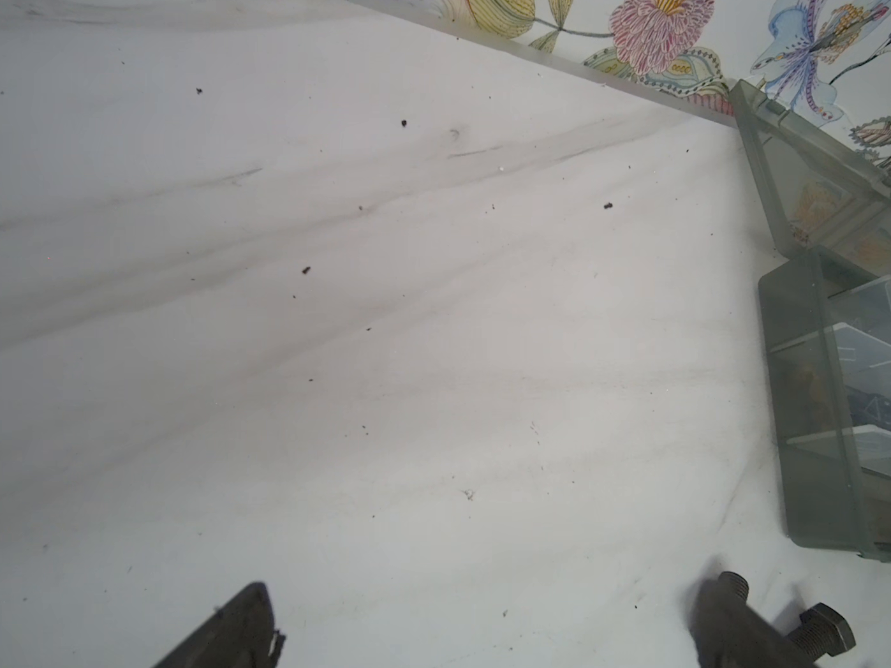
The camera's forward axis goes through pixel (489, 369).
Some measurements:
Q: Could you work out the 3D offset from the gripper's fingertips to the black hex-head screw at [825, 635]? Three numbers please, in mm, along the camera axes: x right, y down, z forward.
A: (193, 95, 149)
